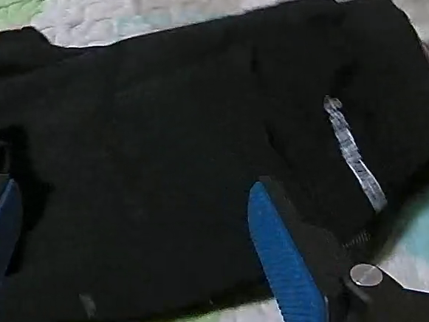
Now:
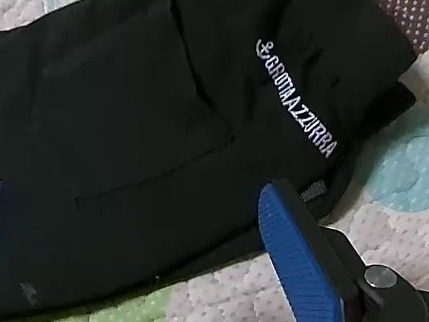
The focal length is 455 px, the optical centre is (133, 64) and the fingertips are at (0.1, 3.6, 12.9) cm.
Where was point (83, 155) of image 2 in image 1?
[149, 180]
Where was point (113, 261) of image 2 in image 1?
[171, 283]
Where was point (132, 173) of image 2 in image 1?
[195, 203]
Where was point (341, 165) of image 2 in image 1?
[385, 218]
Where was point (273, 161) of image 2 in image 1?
[329, 207]
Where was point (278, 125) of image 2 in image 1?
[336, 176]
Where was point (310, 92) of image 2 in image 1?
[369, 150]
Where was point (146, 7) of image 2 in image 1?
[225, 50]
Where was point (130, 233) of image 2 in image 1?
[189, 258]
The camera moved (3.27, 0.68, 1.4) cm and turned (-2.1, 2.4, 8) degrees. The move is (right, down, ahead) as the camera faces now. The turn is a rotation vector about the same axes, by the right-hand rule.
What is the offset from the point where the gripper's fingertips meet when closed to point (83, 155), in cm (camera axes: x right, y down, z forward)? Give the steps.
In image 1: (149, 180)
Lens distortion: small
Corrected for the turn = (149, 180) rotated by (2.1, -2.4, -8) degrees = (145, 160)
Parallax in x = 145 - 83 = 62 px
Pixels from centre = 145 - 133 = 12 px
Depth = (focal length × move right - pixels from centre × move ahead) / parallax = (455 × 3.27 - 12 × 1.4) / 62 = (1487.85 - 16.8) / 62 = 1471.05 / 62 = 23.7 cm
Right of the camera = (x - centre x) × depth / focal length = (83 - 133) × 23.7 / 455 = -2.6 cm
Down from the camera = (y - centre y) × depth / focal length = (155 - 64) × 23.7 / 455 = 4.7 cm
From the fingertips = (right, down, depth) - fingertips = (-2.6, 4.7, 23.7) - (0.1, 3.6, 12.9) = (-2.7, 1.1, 10.8) cm
Between the fingers? no
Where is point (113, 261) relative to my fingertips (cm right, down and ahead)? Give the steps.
In image 1: (171, 283)
Lens distortion: too large to triangulate
Depth by eye ≈ 19.2 cm
Right of the camera ≈ -0.9 cm
Down from the camera ≈ 8.9 cm
From the fingertips = (right, down, depth) - fingertips = (-0.9, 8.9, 19.2) - (0.1, 3.6, 12.9) = (-1.0, 5.3, 6.3) cm
Between the fingers? no
